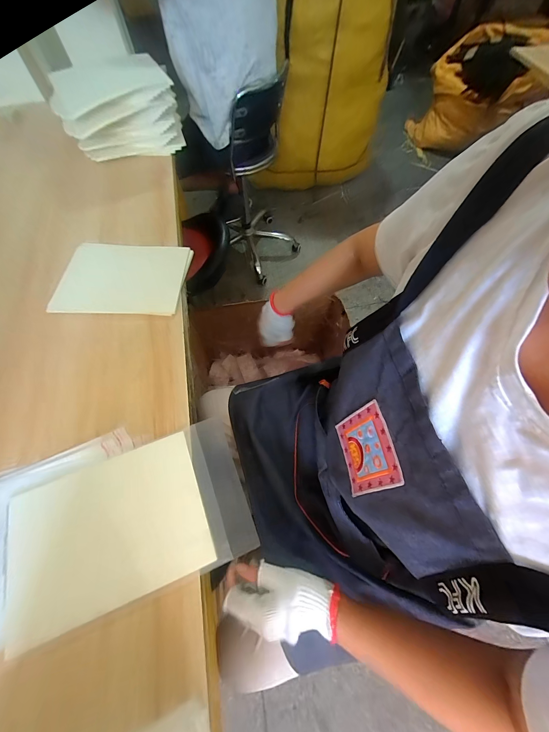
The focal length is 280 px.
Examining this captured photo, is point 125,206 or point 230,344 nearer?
point 125,206

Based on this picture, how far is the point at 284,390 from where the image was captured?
1.824 ft

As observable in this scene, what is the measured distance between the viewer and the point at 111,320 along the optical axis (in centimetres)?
54.1

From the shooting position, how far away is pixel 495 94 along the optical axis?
1729 millimetres

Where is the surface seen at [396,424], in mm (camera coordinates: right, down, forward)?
(113, 55, 256)

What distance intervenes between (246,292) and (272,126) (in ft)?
2.727

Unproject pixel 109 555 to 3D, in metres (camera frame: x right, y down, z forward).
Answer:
(-0.222, 0.256, 0.372)

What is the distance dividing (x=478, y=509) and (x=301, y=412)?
355mm

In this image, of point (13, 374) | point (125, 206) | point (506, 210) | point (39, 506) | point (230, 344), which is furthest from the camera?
point (230, 344)

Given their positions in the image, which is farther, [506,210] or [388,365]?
[388,365]

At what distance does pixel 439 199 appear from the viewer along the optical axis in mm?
234

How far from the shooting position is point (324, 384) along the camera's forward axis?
0.496 metres

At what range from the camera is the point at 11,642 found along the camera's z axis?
32.6cm

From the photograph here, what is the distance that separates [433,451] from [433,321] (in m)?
0.103

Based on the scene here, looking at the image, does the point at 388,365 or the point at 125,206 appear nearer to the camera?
the point at 388,365

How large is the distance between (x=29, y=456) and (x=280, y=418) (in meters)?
0.418

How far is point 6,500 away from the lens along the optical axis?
39.3 cm

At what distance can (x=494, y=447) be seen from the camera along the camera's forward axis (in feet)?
0.564

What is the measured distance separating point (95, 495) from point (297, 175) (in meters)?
2.059

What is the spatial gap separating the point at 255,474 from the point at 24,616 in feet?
1.127

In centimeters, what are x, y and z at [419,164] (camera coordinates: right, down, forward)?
(108.7, -151.0, 206.6)

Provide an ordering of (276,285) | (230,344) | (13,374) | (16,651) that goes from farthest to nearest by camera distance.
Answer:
(276,285) → (230,344) → (13,374) → (16,651)

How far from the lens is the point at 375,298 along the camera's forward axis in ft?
5.124
